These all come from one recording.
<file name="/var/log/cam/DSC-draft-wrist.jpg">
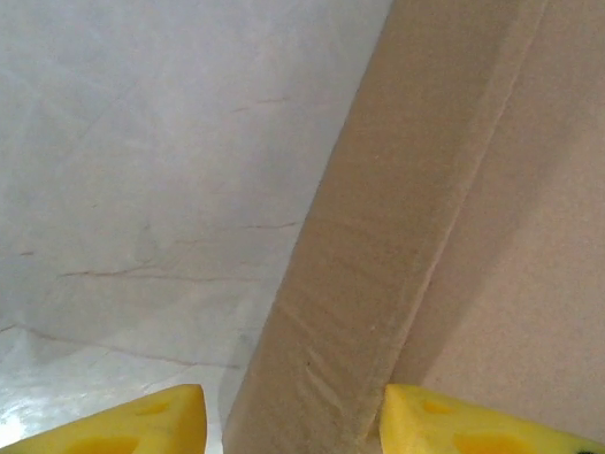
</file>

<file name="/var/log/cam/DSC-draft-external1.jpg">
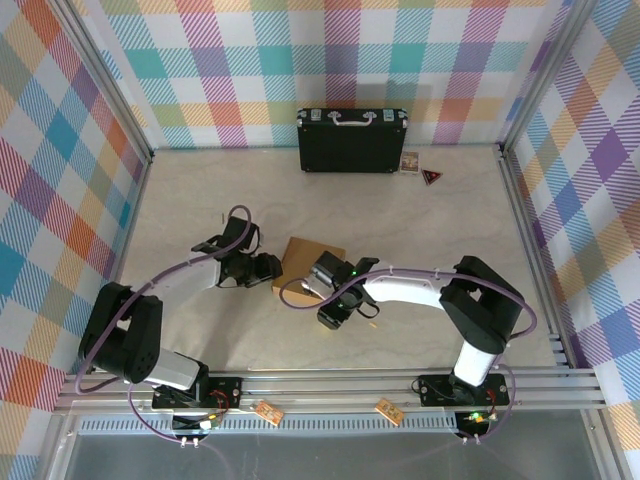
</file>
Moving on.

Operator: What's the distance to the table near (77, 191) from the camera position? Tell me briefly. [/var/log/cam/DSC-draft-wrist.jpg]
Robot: Around 4 inches.
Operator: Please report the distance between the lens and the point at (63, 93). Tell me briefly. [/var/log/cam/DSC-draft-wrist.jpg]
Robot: Roughly 4 inches.
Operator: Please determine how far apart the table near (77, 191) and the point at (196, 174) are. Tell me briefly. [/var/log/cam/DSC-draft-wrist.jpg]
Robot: About 1 inch apart.
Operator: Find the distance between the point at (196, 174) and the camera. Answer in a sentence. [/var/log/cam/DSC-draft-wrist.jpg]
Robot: It's 5 inches away.
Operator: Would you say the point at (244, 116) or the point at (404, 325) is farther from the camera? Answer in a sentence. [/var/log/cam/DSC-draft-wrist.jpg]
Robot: My answer is the point at (244, 116).
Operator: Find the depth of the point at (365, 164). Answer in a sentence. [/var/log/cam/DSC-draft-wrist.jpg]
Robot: It's 4 inches away.
